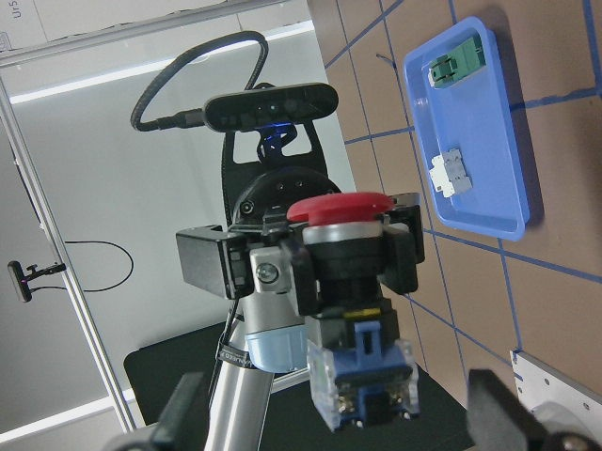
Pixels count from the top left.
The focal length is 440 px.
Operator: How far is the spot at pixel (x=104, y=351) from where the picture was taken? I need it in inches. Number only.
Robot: 50.0
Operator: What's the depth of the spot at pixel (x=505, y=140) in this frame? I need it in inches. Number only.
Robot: 24.4
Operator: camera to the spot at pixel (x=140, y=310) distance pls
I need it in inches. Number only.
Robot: 86.5
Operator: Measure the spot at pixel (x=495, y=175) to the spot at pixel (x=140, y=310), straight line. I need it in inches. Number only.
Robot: 76.2
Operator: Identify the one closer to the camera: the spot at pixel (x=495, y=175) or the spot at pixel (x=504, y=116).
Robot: spot at pixel (x=504, y=116)
